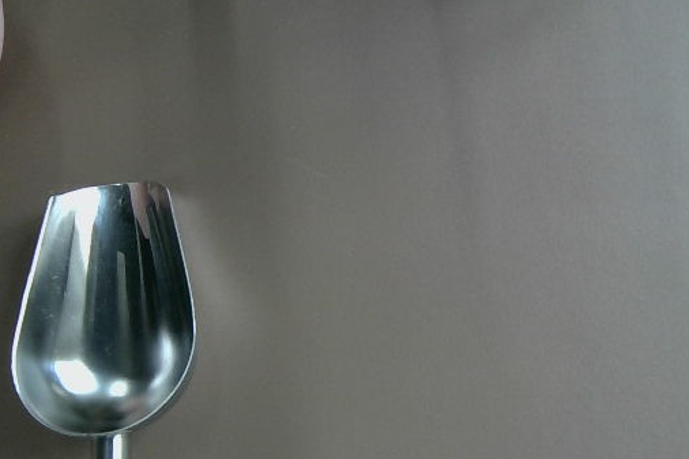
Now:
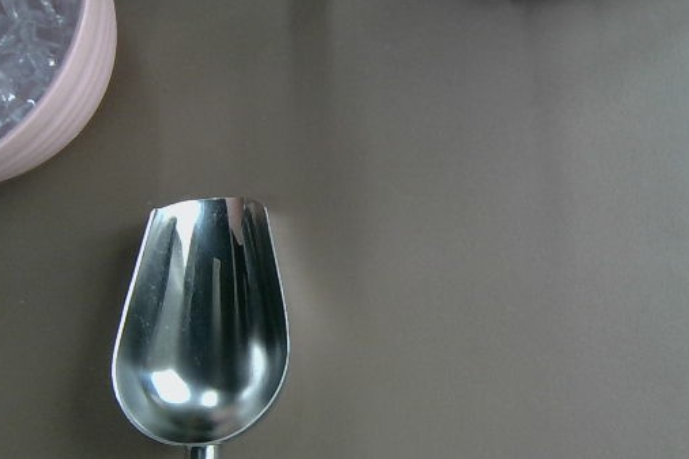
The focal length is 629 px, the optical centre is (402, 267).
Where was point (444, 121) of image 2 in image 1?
[352, 95]
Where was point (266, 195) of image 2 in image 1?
[172, 178]
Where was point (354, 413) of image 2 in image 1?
[272, 395]
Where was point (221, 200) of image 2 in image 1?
[125, 186]
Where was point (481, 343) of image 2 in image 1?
[398, 318]
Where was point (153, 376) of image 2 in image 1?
[57, 368]
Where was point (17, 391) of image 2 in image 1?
out of view
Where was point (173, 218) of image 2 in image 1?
[74, 206]
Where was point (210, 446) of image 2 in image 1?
[117, 435]
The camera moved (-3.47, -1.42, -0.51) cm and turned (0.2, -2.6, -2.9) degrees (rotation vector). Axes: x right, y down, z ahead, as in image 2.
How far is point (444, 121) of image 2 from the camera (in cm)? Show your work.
Match in image 1: (352, 95)
Lens distortion: small
With the camera's turn undone = (352, 95) rotated by (-0.2, 2.6, 2.9) degrees = (389, 96)
Parallax in x = 389 - 444 = -55 px
Pixels from centre = 389 - 402 = -13 px
Depth = (focal length * move right - pixels from centre * move ahead) / parallax = (629 * (-3.47) - (-13) * (-0.51)) / (-55) = (-2182.63 - 6.63) / (-55) = -2189.26 / (-55) = 39.8 cm
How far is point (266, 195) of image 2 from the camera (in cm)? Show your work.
Match in image 1: (172, 178)
Lens distortion: small
With the camera's turn undone = (172, 178) rotated by (-0.2, 2.6, 2.9) degrees = (209, 171)
Parallax in x = 209 - 266 = -57 px
Pixels from centre = 209 - 402 = -193 px
Depth = (focal length * move right - pixels from centre * move ahead) / parallax = (629 * (-3.47) - (-193) * (-0.51)) / (-57) = (-2182.63 - 98.43) / (-57) = -2281.06 / (-57) = 40.0 cm
